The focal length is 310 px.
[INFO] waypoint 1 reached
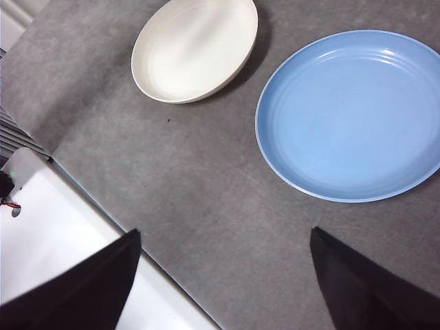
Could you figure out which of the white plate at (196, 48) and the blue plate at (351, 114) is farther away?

The white plate

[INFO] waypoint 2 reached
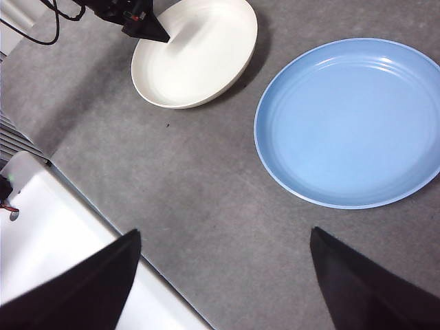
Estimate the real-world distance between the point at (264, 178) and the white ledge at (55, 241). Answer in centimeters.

Approximately 31 centimetres

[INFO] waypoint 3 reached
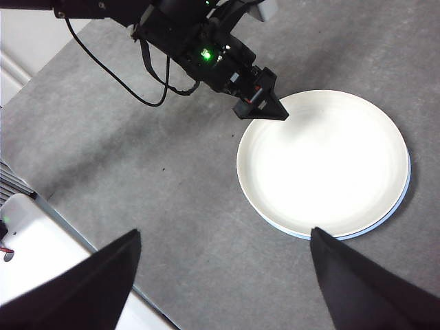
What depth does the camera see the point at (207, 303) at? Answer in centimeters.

Approximately 37 centimetres

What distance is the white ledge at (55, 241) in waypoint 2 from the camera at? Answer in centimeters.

Approximately 43 centimetres

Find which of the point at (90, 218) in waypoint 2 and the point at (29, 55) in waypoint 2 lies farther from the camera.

The point at (29, 55) in waypoint 2

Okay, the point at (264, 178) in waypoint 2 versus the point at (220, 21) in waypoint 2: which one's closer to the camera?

The point at (264, 178) in waypoint 2

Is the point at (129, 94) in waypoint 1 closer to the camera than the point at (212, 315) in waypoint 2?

No

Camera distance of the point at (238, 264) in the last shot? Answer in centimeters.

Approximately 38 centimetres

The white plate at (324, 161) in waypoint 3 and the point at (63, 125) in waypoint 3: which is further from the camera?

The point at (63, 125) in waypoint 3

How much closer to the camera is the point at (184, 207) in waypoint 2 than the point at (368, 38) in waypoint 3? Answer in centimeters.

11 centimetres

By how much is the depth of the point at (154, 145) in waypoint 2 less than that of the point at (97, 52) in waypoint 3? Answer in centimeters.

27 centimetres

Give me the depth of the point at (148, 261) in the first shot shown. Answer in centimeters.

Approximately 37 centimetres

